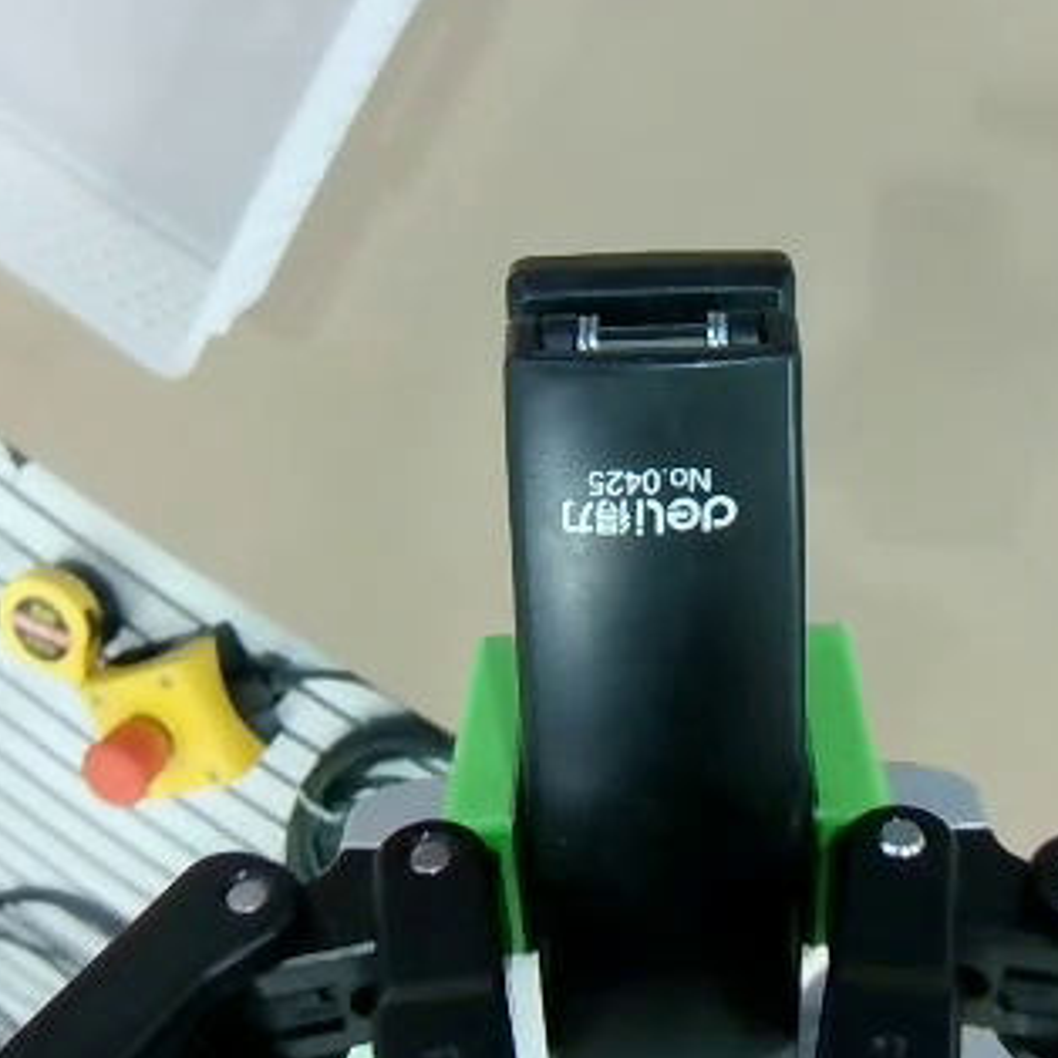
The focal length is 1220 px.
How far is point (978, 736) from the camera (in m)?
0.450
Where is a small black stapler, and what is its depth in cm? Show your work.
Location: (658, 648)
Edges: (520, 680), (806, 680)
Size in pixels = 806 − 520 = 286 px
True size ≈ 2.6 cm
Depth = focal length × true size / size in pixels = 1220 × 2.6 / 286 = 11.1 cm
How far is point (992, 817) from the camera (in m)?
0.459
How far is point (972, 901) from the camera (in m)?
0.100
